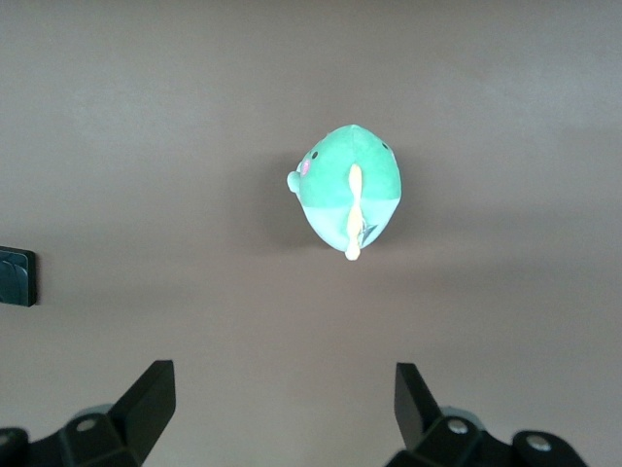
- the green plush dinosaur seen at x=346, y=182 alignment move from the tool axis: 4.3 centimetres to the right, 8.6 centimetres up
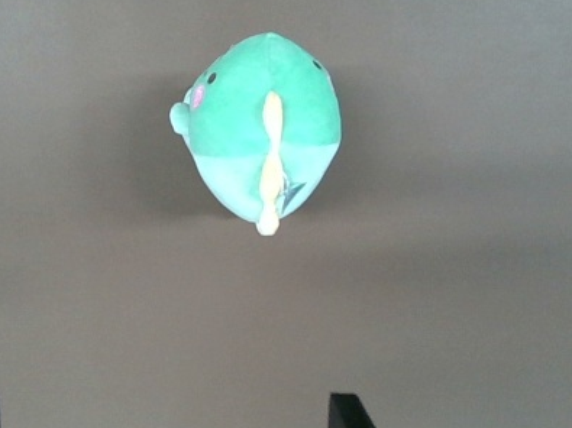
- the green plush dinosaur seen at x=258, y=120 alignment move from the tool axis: 4.5 centimetres to the right, 8.9 centimetres up
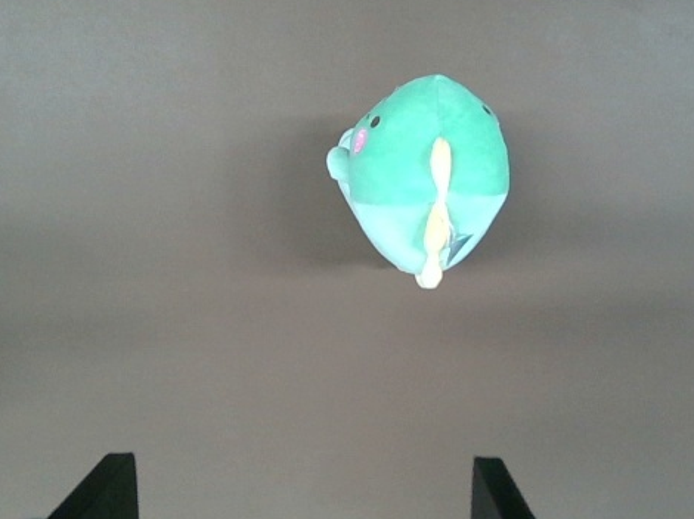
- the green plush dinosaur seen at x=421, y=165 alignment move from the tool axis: 5.6 centimetres to the right, 9.6 centimetres up
